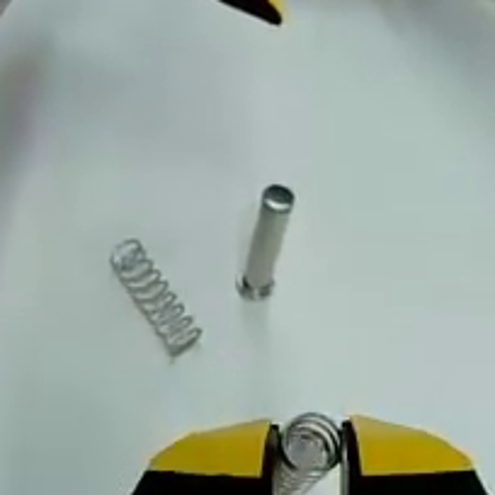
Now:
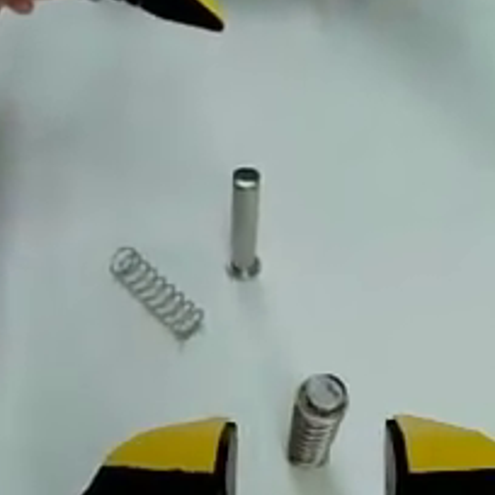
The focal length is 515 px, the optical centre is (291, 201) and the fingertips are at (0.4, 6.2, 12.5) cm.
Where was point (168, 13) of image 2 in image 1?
out of view
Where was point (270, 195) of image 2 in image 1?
[298, 219]
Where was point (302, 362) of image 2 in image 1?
[300, 397]
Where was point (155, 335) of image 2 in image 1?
[147, 344]
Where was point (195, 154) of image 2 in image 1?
[225, 147]
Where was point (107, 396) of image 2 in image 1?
[89, 397]
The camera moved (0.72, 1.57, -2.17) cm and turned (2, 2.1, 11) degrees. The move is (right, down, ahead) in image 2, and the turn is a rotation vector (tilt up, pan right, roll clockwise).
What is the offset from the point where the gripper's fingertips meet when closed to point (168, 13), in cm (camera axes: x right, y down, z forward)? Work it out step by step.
Match in image 1: out of view, so can't triangulate
Depth by eye ≈ 24.4 cm
Right of the camera ≈ -6.2 cm
Down from the camera ≈ -9.6 cm
From the fingertips = (right, down, depth) - fingertips = (-6.2, -9.6, 24.4) - (0.4, 6.2, 12.5) = (-6.6, -15.8, 11.9) cm
Would the fingertips close on that exact spot? no
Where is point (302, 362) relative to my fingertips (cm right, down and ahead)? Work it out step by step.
Match in image 1: (300, 397)
Lens distortion: too large to triangulate
Depth by eye ≈ 21.3 cm
Right of the camera ≈ 0.5 cm
Down from the camera ≈ 6.9 cm
From the fingertips = (right, down, depth) - fingertips = (0.5, 6.9, 21.3) - (0.4, 6.2, 12.5) = (0.1, 0.7, 8.8) cm
Would the fingertips close on that exact spot? no
